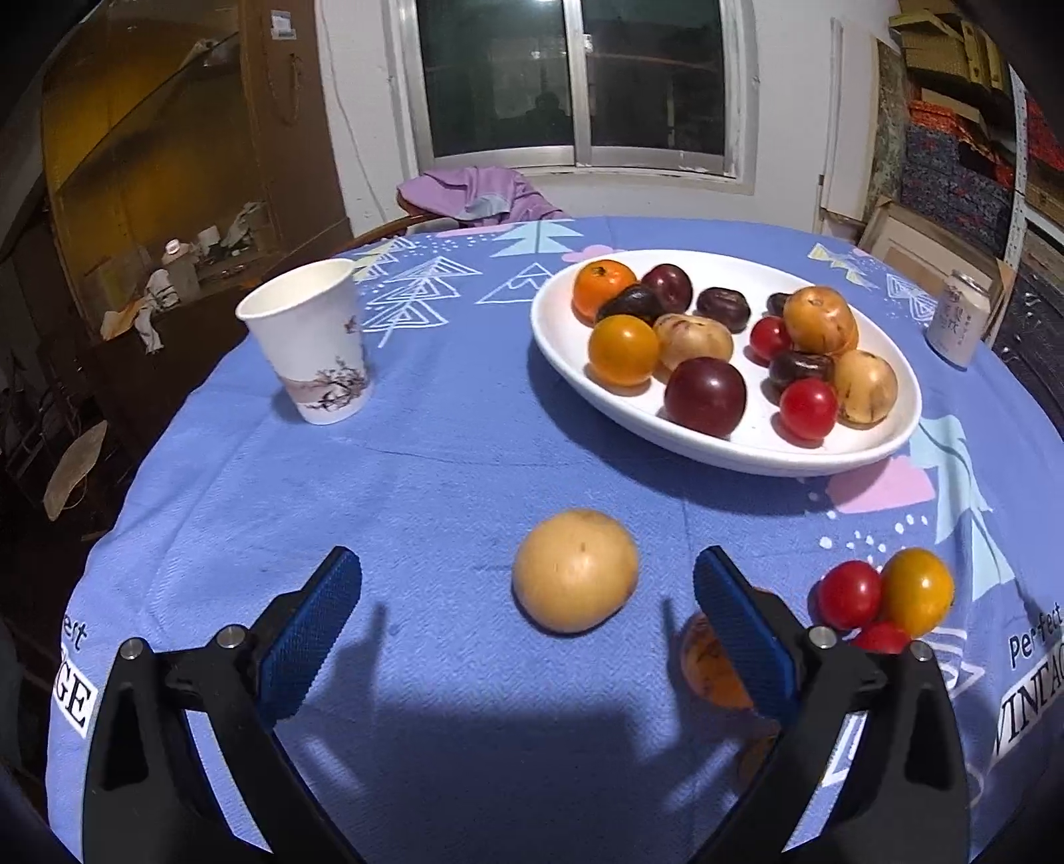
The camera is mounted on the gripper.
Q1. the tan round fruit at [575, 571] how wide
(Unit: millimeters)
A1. 44 millimeters.

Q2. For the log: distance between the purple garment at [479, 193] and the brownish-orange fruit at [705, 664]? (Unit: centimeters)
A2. 107.2 centimeters.

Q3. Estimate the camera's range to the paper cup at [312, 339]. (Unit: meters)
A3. 0.189 meters.

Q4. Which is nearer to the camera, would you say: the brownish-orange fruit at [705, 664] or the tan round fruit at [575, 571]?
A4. The brownish-orange fruit.

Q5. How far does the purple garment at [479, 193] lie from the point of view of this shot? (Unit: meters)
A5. 0.901 meters.

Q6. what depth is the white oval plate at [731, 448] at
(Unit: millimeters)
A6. 138 millimeters.

